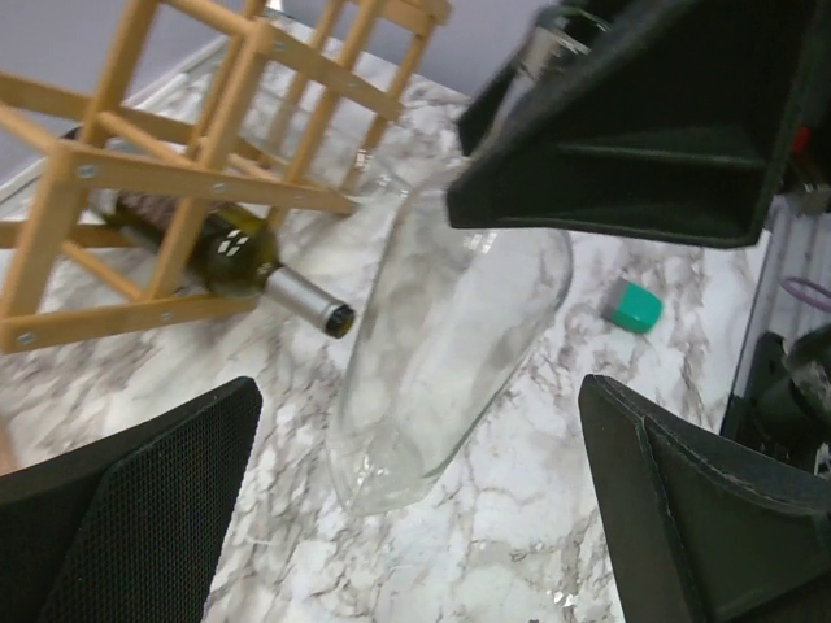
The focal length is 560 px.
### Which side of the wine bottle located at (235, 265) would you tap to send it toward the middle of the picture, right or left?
left

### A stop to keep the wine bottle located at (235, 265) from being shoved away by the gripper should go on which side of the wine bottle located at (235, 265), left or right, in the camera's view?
left

